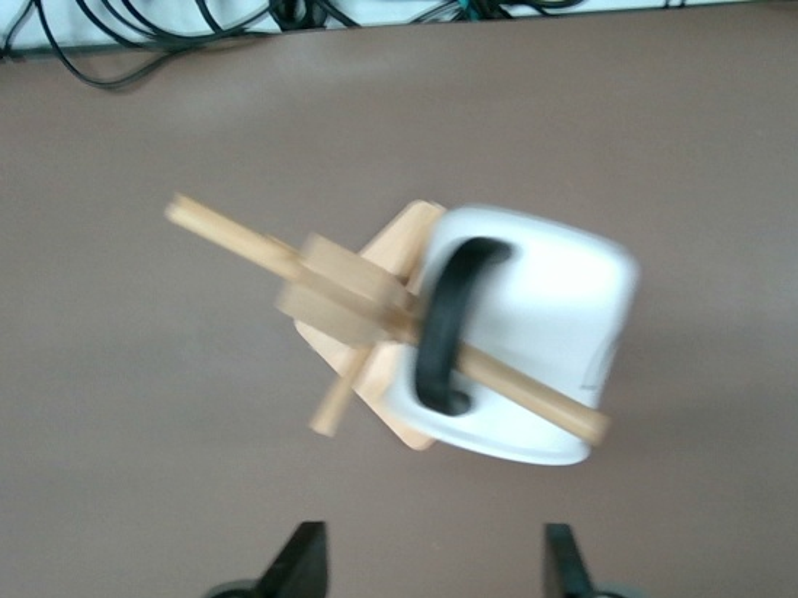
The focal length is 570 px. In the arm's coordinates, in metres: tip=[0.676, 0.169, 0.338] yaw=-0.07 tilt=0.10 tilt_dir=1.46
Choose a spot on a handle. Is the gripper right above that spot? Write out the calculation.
Handle: at (441, 333)
Spot straight below the gripper: (458, 429)
Gap right in the picture ≈ 0.003 m
Gap up in the picture ≈ 0.069 m
Picture right, in the arm's axes = (cos(yaw), sin(yaw)) = (cos(-0.07), sin(-0.07)) = (0.998, -0.070)
Picture up, in the arm's axes = (-sin(yaw), cos(yaw)) = (0.070, 0.998)
Move = gap right × picture right + gap up × picture up = 0.003 × (0.998, -0.070) + 0.069 × (0.070, 0.998) = (0.008, 0.069) m
Target = tip + move = (0.676, 0.169) + (0.008, 0.069) = (0.684, 0.238) m
Distance to move = √(0.008² + 0.069²) = 0.069 m
Lined up (within 0.02 m)? 0.069 ≥ 0.02, so no
